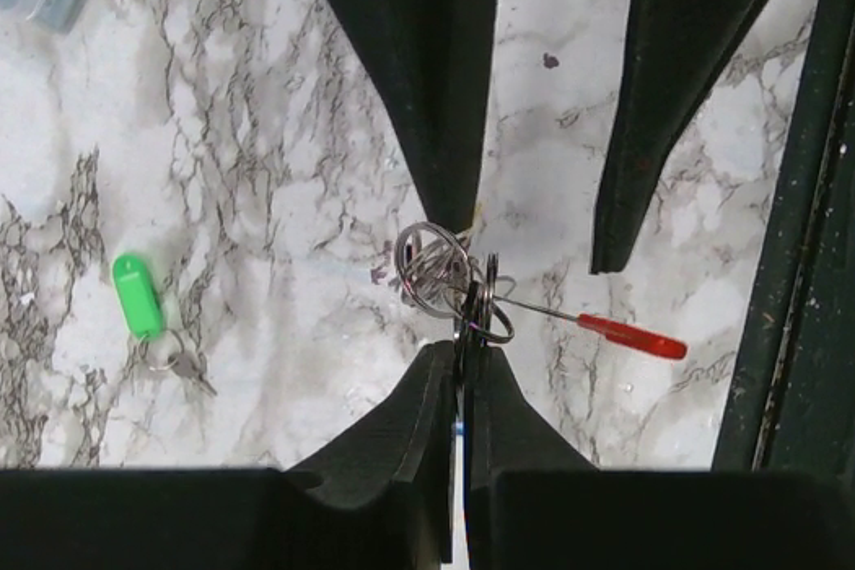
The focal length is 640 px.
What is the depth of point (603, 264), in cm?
14.4
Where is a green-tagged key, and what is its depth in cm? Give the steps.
Pixel: (132, 279)
Endpoints: (123, 254), (152, 339)
Span in pixels = sqrt((152 - 123)**2 + (339 - 254)**2) = 90 px
Real span ~ 4.9 cm
Depth = focal length * real span / span in pixels = 640 * 4.9 / 90 = 34.8 cm
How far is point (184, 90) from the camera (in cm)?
35.0
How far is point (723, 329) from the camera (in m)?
0.363
